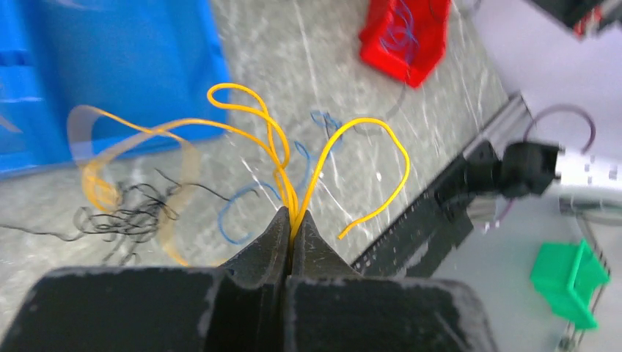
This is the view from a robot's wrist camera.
I want to know how far pixel (237, 30) is from the camera. [inches] 16.6
What's the z-distance of pixel (196, 257) from the camera? [inches] 14.6
How far apart are pixel (138, 71) and pixel (20, 72) in real space, point to point? [inches] 5.8
Please determine how far apart pixel (565, 270) and pixel (196, 257) are. [inches] 27.4
How far from the camera would you say pixel (321, 130) is? [inches] 18.5
How much distance separates the camera from pixel (249, 171)? [inches] 16.2
